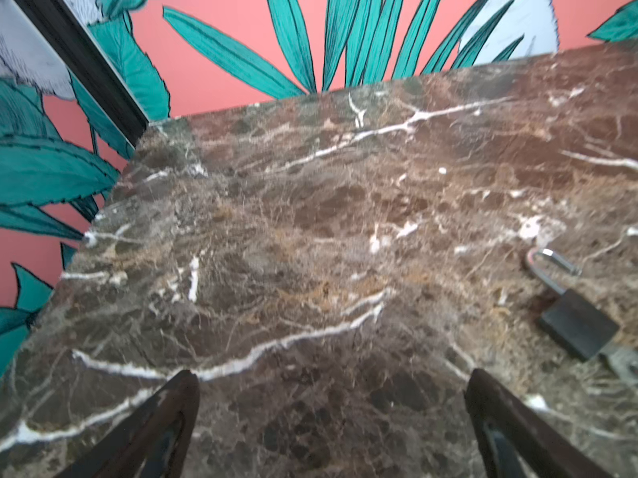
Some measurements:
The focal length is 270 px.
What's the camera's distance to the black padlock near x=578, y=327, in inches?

It's roughly 5.7 in from the lens.

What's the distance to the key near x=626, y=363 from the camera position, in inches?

Depth: 5.4 in.

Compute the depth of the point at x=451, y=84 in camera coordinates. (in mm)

It's about 314 mm away.

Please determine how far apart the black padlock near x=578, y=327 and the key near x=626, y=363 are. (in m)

About 0.025 m.

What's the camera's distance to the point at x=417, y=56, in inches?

The depth is 14.1 in.

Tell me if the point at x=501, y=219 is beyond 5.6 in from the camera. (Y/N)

Y

